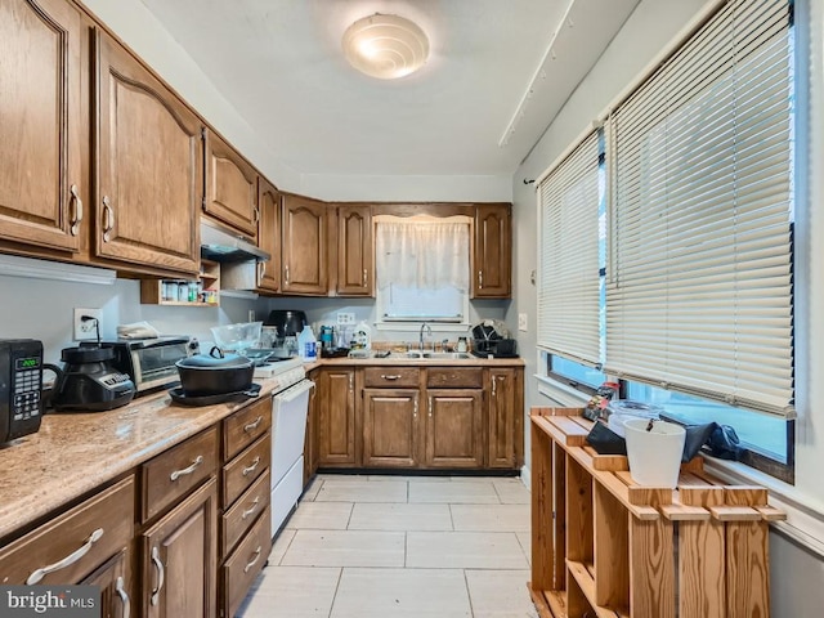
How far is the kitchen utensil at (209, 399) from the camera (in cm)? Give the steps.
Edges: (169, 396), (259, 394)
Physical span ≈ 34.4 cm
Apparent span = √((259 − 169)² + (396 − 394)²) = 90 px
Focal length ≈ 360 px
Depth = focal length × physical span ÷ apparent span = 360 × 34.4 ÷ 90 = 137.6 cm
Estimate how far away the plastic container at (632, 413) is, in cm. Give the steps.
Edges: (607, 418), (658, 418)
Physical span ≈ 17.5 cm
Apparent span = 658 − 607 = 51 px
Depth = focal length × physical span ÷ apparent span = 360 × 17.5 ÷ 51 = 123.5 cm
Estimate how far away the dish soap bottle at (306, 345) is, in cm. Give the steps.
Edges: (306, 325), (308, 361)
Physical span ≈ 29.2 cm
Apparent span = √((308 − 306)² + (361 − 325)²) = 36 px
Depth = focal length × physical span ÷ apparent span = 360 × 29.2 ÷ 36 = 292.0 cm
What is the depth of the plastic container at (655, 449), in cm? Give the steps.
Edges: (656, 419), (656, 488)
Physical span ≈ 17.5 cm
Apparent span = 488 − 419 = 69 px
Depth = focal length × physical span ÷ apparent span = 360 × 17.5 ÷ 69 = 91.3 cm
